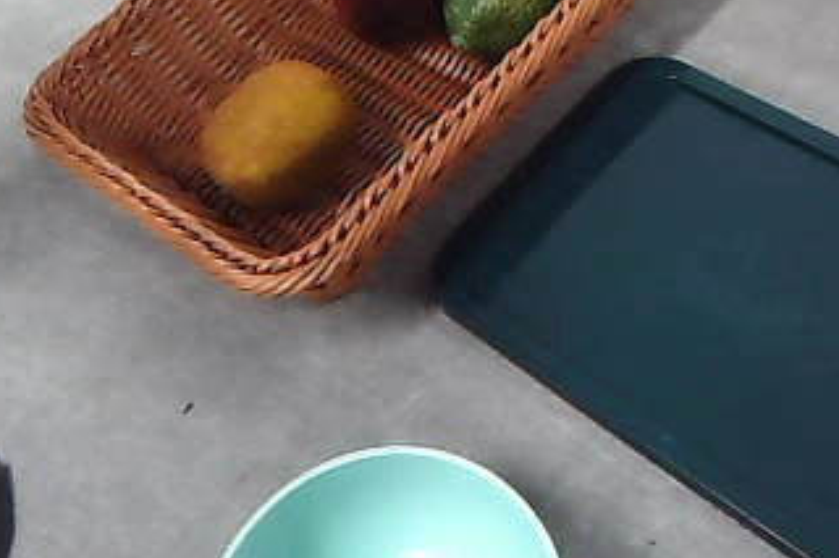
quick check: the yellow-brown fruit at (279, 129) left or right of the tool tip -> I'd say left.
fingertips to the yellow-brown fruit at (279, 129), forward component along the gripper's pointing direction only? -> 14.9 inches more.
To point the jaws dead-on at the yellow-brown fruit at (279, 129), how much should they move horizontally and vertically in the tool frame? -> Shift 2.8 inches to the left and 3.1 inches down.
